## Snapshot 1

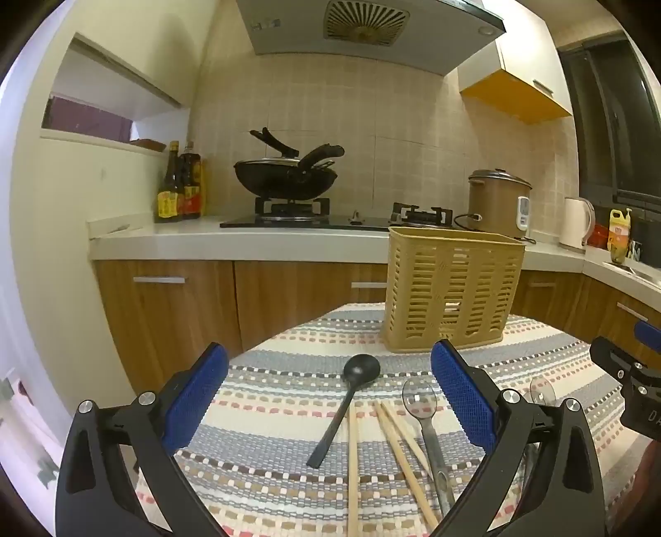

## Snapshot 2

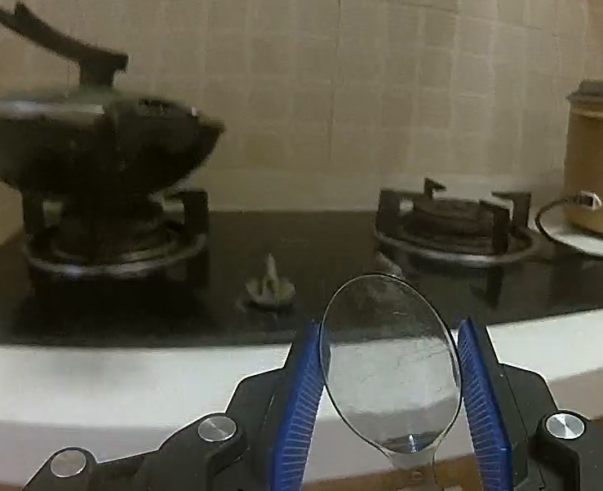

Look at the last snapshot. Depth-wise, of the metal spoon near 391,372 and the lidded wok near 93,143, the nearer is the metal spoon.
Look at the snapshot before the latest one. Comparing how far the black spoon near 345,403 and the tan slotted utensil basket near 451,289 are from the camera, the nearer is the black spoon.
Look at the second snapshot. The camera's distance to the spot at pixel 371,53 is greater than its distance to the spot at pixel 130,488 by 72.0 cm.
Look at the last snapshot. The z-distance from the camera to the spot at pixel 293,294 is 40.8 cm.
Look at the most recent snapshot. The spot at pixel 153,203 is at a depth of 54.9 cm.
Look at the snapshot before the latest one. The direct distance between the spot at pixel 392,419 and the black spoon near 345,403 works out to 4.5 cm.
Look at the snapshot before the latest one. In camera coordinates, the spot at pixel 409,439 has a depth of 16.7 cm.
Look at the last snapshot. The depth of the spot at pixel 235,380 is 30.4 cm.
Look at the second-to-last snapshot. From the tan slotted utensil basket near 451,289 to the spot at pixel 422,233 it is 8.7 cm.
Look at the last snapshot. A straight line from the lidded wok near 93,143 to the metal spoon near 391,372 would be 34.2 cm long.
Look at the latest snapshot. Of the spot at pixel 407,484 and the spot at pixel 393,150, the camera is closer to the spot at pixel 407,484.
